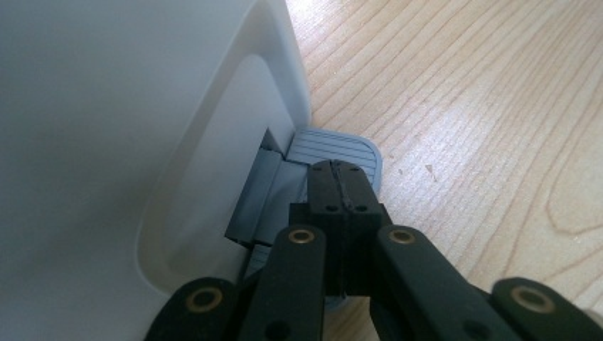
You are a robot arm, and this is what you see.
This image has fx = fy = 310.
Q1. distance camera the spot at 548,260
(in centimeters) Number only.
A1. 10.0

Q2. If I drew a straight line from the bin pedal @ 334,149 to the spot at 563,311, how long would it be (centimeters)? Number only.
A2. 7.8

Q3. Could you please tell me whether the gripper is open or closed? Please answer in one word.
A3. Closed

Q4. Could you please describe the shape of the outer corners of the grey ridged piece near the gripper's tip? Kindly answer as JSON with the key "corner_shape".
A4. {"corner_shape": "rounded"}

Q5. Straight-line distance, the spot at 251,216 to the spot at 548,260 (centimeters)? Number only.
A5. 9.9

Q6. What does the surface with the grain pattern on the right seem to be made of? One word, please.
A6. Wood

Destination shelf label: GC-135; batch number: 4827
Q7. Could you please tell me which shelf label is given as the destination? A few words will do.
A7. Shelf label GC-135

